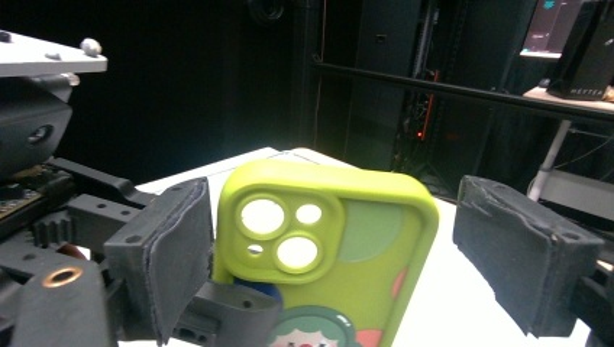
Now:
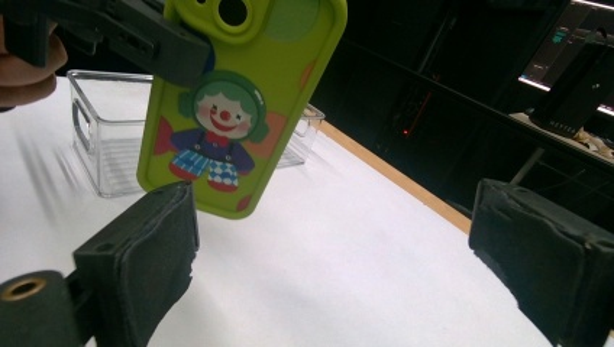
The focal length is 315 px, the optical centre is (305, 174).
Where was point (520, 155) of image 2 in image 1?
[547, 128]
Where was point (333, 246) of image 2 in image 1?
hidden
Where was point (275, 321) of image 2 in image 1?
out of view
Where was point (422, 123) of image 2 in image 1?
[434, 121]
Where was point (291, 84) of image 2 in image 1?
moved
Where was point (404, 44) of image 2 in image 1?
[394, 52]
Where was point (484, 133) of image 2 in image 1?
[501, 116]
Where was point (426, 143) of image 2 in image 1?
[444, 140]
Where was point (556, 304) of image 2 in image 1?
on the gripper
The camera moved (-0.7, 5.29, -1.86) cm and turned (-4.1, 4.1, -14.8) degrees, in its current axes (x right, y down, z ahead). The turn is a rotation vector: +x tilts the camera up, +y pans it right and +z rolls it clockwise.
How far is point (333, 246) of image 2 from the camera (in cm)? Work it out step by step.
Match in image 1: hidden, so can't triangulate
Depth ~ 30.8 cm
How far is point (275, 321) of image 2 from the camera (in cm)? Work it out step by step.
Match in image 1: out of view, so can't triangulate
Depth ~ 22.0 cm
